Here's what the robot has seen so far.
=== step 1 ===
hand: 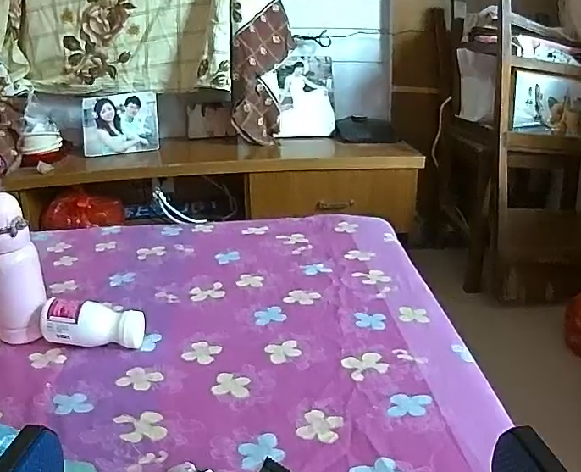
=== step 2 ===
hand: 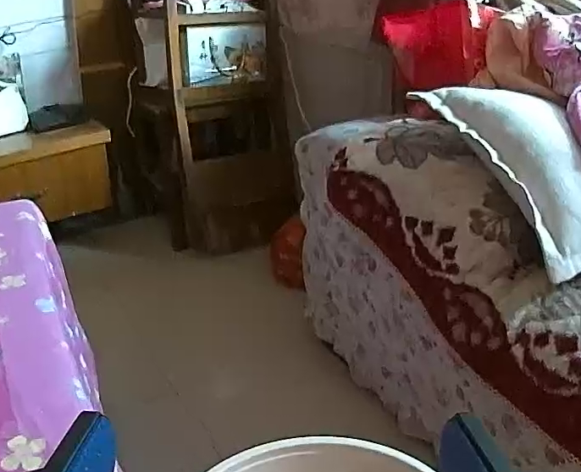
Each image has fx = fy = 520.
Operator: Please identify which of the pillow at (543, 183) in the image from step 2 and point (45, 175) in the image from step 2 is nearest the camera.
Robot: the pillow at (543, 183) in the image from step 2
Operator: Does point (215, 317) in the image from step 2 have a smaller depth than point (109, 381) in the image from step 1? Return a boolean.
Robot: false
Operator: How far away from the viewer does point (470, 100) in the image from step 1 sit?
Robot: 160.3 cm
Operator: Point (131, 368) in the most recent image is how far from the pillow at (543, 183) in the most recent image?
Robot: 93.0 cm
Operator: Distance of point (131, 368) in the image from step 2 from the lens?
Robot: 112.3 cm
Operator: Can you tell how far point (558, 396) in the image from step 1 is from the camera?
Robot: 108.4 cm
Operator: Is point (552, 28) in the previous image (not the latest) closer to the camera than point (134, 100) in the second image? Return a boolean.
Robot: true
